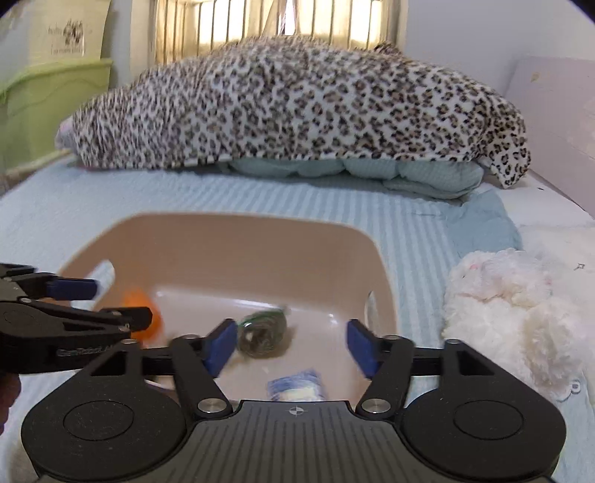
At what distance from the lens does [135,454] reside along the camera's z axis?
3.7cm

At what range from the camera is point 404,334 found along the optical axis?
295mm

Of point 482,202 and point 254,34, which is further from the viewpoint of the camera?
point 254,34

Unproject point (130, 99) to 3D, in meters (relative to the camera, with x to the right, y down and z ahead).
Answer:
(-0.513, -0.500, 0.645)

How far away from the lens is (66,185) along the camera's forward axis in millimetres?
642

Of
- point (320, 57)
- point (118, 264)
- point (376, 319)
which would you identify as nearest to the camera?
point (376, 319)

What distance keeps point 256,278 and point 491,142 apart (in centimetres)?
65.6

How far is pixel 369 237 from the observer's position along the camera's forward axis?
25.5 centimetres

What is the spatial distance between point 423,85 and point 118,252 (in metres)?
0.66

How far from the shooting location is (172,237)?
30.6 centimetres

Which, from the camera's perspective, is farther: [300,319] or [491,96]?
[491,96]

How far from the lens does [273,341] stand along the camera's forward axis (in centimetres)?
27.9

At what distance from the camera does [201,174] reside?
0.66m

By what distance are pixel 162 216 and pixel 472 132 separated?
641 millimetres

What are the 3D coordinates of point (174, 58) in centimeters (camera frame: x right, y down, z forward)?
(-81.4, -135.5, 136.4)

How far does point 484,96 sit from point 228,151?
642mm

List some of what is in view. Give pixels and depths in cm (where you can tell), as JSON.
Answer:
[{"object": "white plush toy", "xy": [509, 308], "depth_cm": 21.4}, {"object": "beige plastic basin", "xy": [237, 241], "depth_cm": 30.1}, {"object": "green cabinet", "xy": [48, 100]}, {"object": "blue-and-white packet", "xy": [297, 384], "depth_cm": 22.3}, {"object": "green label", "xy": [262, 333], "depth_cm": 27.7}]

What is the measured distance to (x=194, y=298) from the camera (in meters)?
0.34
